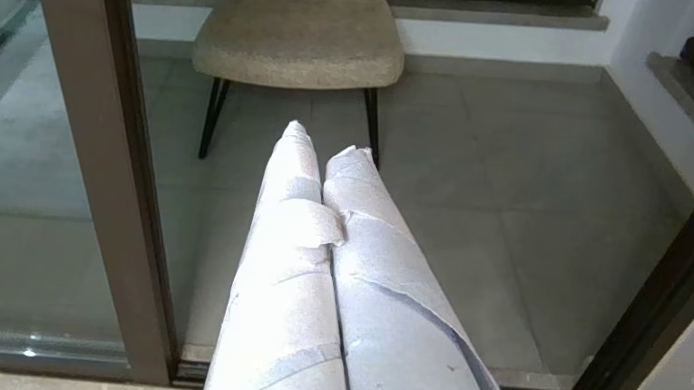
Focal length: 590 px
Operator: What is the depth value of point 501,72? Use metres. Just the number.
Robot: 2.56
Operator: Range to point 555,190? Use metres. Just the number.
Robot: 2.08
Operator: Estimate the distance that separates point 537,209 and point 531,169. Use metres. Just the number.
Robot: 0.20
Operator: what is distance between point 555,190 and point 540,143
Use metres. Just the number.
Robot: 0.25
